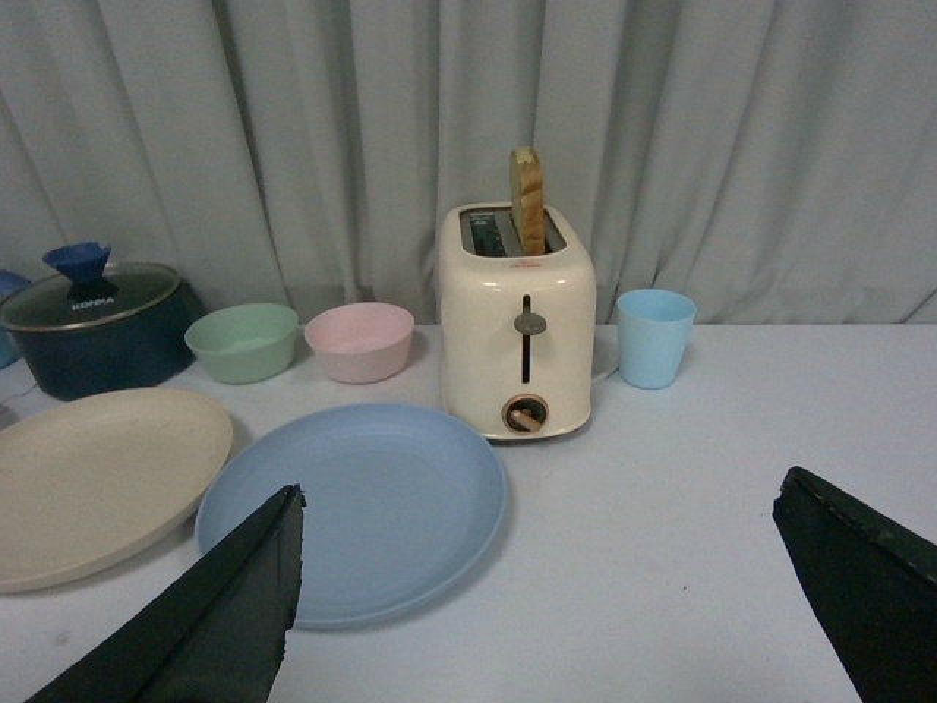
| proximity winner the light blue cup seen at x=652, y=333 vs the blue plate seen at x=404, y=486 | the blue plate |
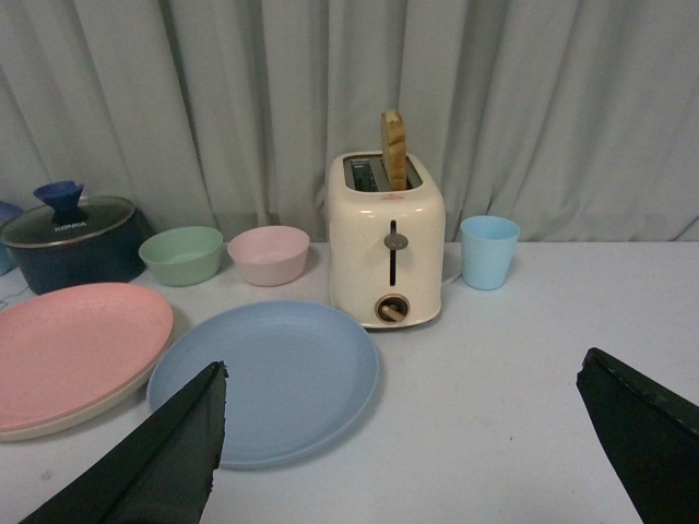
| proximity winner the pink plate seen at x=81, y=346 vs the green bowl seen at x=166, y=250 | the pink plate |
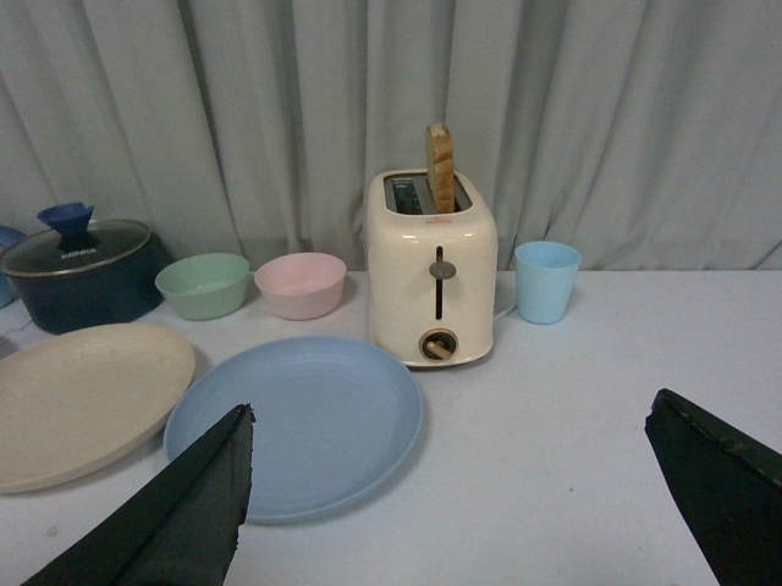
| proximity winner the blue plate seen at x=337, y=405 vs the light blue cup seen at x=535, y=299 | the blue plate |
